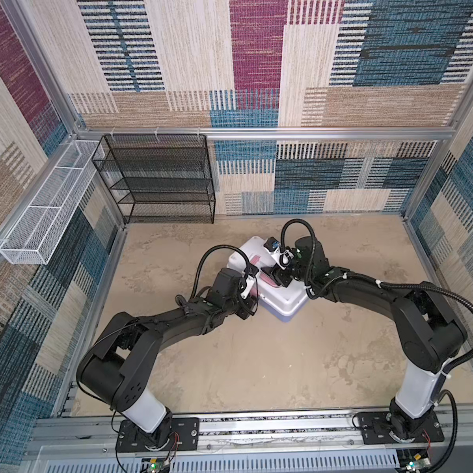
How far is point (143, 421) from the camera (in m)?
0.59
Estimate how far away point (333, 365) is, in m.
0.86
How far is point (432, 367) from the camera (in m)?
0.51
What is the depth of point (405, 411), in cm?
64.0
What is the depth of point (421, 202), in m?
1.18
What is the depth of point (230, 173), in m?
1.12
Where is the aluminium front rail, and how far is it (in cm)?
(75, 436), 75.7 cm
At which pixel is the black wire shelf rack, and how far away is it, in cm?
(153, 179), 112.9 cm
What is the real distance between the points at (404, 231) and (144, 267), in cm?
100.6
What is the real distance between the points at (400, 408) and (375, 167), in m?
0.80
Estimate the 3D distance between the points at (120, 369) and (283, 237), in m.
0.48
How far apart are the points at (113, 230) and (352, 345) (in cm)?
100.1
